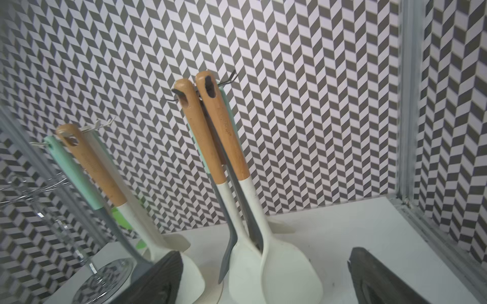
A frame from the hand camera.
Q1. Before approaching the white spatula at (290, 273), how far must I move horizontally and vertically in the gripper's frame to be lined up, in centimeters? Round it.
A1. 6 centimeters to the right, 18 centimeters down

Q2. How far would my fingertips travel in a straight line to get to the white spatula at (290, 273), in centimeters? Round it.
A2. 21 centimeters

